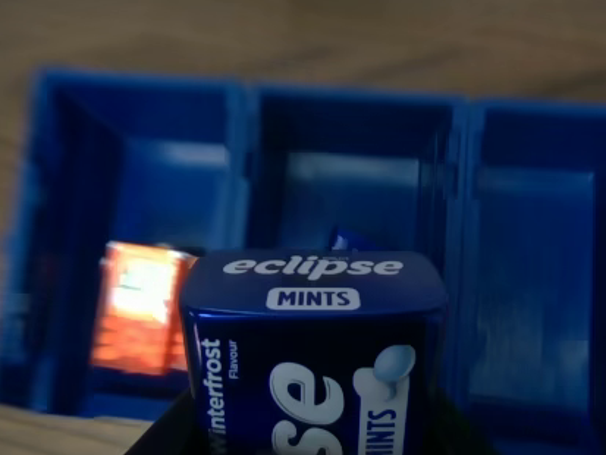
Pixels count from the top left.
**what is distance of the dark-blue rectangular mint box near (316, 350) to the camera
In centimeters, please. No need to be exact. Format: JSON**
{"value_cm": 6}

**Depth to the blue plastic three-compartment tray near (549, 259), please. In centimeters, please. No need to be exact. Format: JSON**
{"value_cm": 27}

**Estimate the camera's range to the surface at (458, 267). In centimeters, please. No need to be exact. Format: JSON**
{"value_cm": 20}

